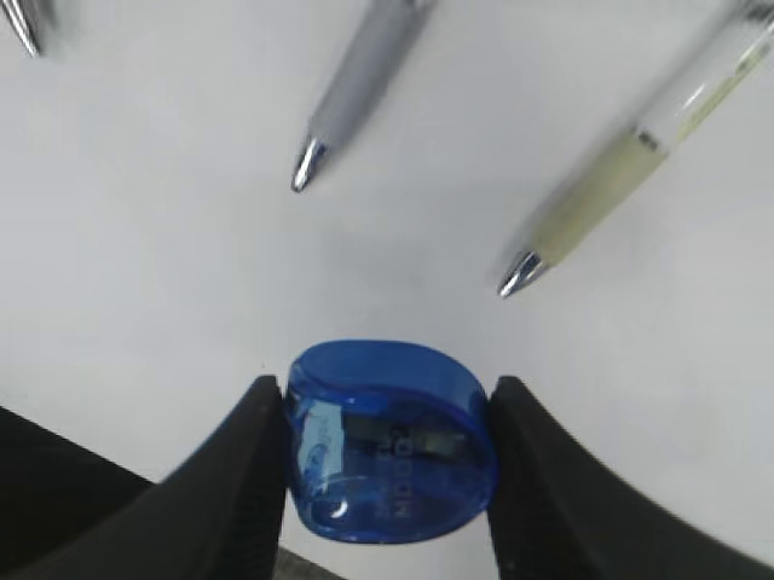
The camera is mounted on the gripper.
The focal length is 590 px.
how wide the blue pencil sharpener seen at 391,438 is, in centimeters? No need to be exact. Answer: 4
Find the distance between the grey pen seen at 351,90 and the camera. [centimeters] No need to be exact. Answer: 15
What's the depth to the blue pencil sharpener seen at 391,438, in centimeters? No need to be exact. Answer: 10
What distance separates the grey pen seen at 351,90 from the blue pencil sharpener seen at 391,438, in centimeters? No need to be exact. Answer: 9
